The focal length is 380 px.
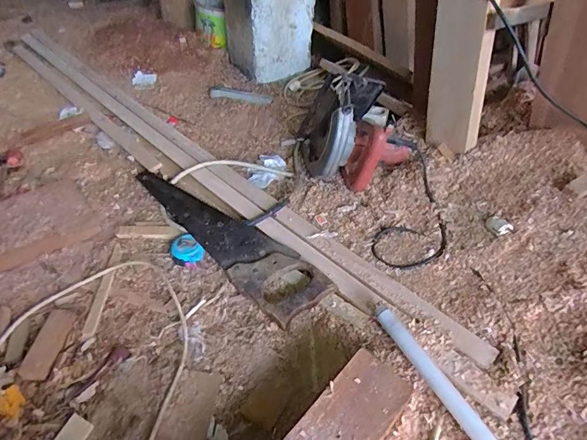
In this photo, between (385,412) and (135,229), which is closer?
(385,412)

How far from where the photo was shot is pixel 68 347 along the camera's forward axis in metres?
0.601

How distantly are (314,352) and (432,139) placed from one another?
58.2cm

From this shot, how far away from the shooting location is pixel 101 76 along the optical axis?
129.7 cm

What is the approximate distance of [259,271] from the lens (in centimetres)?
66.2

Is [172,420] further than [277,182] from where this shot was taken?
No

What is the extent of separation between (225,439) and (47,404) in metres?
0.266

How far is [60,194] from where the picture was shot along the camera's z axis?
0.877 meters

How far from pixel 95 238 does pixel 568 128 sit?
41.09 inches

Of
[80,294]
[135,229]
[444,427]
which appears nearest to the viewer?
[444,427]

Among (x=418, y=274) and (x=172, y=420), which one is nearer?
(x=172, y=420)

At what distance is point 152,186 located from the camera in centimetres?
88.9

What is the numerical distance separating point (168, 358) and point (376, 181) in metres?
0.556

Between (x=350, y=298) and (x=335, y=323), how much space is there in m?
0.050

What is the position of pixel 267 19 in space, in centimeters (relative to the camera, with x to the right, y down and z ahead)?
(-7.8, -60.7, 114.4)

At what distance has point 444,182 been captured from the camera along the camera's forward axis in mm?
822

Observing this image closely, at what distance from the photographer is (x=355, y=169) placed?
85.4cm

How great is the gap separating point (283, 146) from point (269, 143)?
0.152ft

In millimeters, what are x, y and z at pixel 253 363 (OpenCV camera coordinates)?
(-62, 222, 582)

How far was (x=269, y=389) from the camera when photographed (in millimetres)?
552

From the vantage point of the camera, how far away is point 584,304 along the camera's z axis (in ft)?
1.939

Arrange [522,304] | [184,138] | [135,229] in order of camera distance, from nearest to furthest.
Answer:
[522,304] → [135,229] → [184,138]

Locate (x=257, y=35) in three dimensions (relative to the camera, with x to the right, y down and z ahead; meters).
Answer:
(-0.111, -0.573, 1.173)
